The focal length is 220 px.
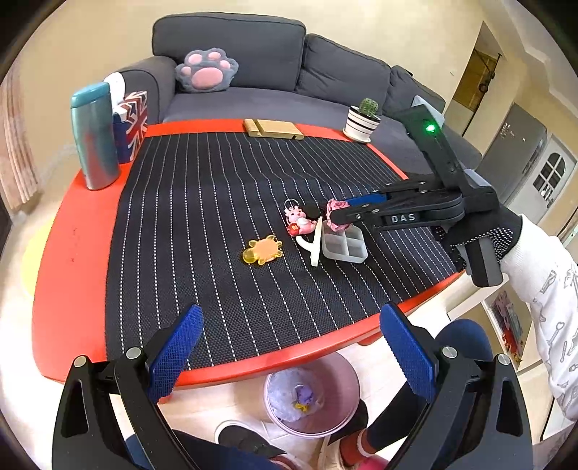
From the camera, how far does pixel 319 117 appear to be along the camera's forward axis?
0.76 meters

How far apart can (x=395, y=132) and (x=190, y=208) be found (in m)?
1.13

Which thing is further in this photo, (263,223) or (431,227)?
(263,223)

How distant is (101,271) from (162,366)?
0.19m

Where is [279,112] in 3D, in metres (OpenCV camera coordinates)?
(-0.041, -0.473, 0.699)

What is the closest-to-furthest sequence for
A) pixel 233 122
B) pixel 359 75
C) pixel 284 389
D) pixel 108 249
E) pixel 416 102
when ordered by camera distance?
pixel 108 249 < pixel 233 122 < pixel 284 389 < pixel 359 75 < pixel 416 102

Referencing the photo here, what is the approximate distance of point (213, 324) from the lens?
17.9 cm

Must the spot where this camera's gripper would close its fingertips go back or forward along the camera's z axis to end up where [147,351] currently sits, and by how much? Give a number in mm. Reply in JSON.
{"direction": "back", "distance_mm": 64}

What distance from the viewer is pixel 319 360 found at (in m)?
0.50

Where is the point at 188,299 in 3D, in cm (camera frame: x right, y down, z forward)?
(-9.5, 5.1, 18.8)

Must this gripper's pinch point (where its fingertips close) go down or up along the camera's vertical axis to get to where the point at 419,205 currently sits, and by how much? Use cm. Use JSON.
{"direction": "up", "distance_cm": 6.7}

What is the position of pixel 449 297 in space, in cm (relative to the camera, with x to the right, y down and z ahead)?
(84.5, 28.2, 94.3)

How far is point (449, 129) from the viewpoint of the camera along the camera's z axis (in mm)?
1361

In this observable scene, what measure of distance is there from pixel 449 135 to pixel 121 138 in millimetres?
2108

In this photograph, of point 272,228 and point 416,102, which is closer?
point 272,228

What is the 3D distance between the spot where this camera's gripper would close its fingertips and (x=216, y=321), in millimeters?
90

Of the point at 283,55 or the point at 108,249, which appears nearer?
the point at 108,249

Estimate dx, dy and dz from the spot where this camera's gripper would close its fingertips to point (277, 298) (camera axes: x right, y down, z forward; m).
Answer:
(-0.013, 0.018, 0.081)

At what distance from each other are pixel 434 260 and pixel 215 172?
385 millimetres

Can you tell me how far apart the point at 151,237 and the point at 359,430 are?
0.61 meters

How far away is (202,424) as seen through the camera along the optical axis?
42.0 cm

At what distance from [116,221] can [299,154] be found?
13.79 inches

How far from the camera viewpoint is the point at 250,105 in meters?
0.70

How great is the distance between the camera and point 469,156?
4.110 feet

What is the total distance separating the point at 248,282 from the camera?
0.710 ft

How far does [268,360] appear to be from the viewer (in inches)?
6.74

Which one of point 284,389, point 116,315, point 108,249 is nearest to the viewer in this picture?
point 116,315
